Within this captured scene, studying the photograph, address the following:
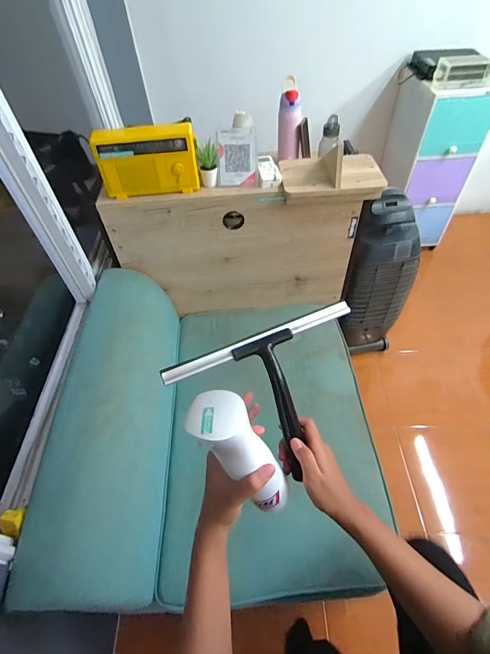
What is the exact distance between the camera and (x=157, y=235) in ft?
3.861

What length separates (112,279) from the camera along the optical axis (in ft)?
3.895

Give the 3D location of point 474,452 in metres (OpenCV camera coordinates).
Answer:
(1.069, 0.585, 1.650)

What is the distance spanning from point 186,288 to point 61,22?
1001 mm

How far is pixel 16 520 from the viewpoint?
75.5 centimetres

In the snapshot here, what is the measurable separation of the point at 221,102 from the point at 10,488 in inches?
92.81

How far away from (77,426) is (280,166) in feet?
3.158

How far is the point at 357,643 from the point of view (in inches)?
46.96

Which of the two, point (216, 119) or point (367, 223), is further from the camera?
point (216, 119)

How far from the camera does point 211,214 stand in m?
1.146

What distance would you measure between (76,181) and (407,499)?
1.865 metres

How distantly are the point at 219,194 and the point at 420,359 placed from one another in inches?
56.31

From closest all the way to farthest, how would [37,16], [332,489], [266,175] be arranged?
[332,489] < [266,175] < [37,16]

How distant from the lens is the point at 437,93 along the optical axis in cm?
174.7

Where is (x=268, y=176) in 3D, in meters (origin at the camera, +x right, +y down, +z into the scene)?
(0.072, -0.459, 1.084)

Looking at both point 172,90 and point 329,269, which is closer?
point 329,269

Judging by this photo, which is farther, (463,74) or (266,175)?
(463,74)

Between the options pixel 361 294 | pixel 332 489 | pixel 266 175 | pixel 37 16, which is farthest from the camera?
pixel 37 16

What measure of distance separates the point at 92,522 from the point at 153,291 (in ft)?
2.545

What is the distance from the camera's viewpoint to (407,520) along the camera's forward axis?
1.413 meters

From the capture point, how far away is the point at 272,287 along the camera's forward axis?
1.444m

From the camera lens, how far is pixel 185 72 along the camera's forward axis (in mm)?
2135

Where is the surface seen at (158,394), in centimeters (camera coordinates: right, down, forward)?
(-28.4, 22.1, 116.2)
